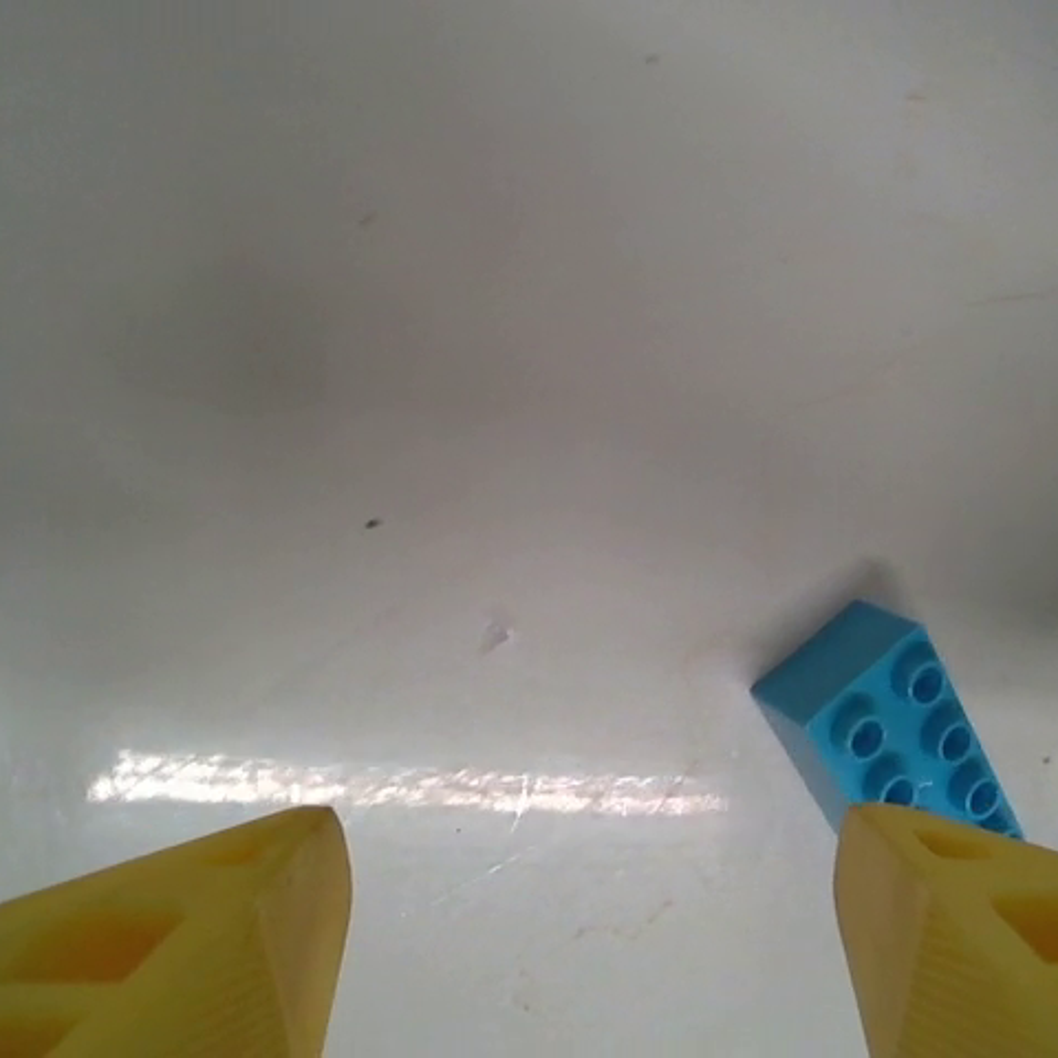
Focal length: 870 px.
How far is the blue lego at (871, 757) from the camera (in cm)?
17.5
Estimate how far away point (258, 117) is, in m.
0.13
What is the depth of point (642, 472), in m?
0.16
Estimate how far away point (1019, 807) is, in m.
0.22
